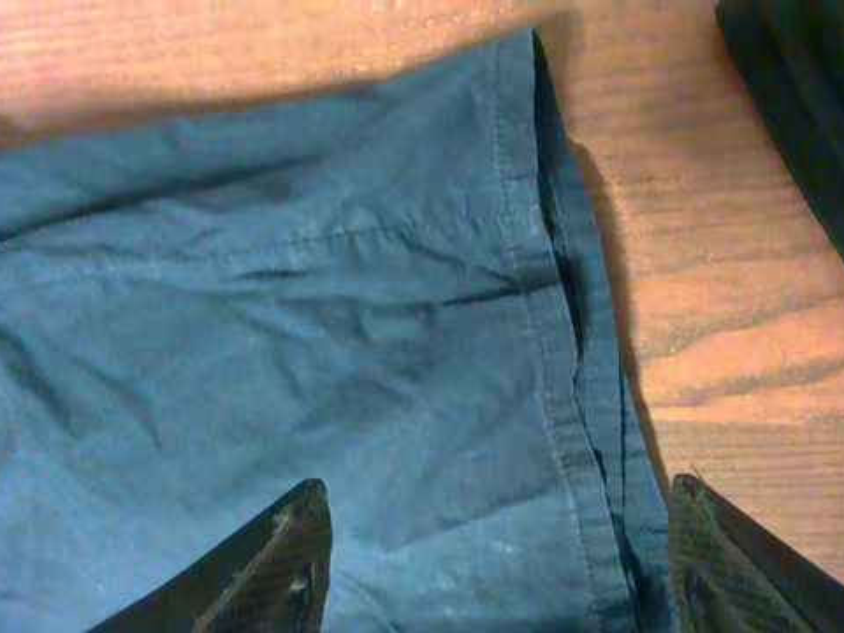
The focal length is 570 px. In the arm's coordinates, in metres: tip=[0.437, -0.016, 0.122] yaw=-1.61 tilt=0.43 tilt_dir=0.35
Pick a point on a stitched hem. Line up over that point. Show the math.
Stitched hem: at (551, 352)
Where the gripper would land: (552, 391)
Offset right in the picture ≈ -0.001 m
Offset up in the picture ≈ 0.016 m
Picture right, in the arm's axes = (cos(yaw), sin(yaw)) = (cos(-1.61), sin(-1.61)) = (-0.039, -0.999)
Picture up, in the arm's axes = (-sin(yaw), cos(yaw)) = (0.999, -0.039)
Move = offset right × picture right + offset up × picture up = -0.001 × (-0.039, -0.999) + 0.016 × (0.999, -0.039) = (0.016, 0.000) m
Target = tip + move = (0.437, -0.016) + (0.016, 0.000) = (0.453, -0.016) m
Distance to move = √(0.016² + 0.000²) = 0.016 m
Already lined up (within 0.02 m)? 0.016 < 0.02, so yes
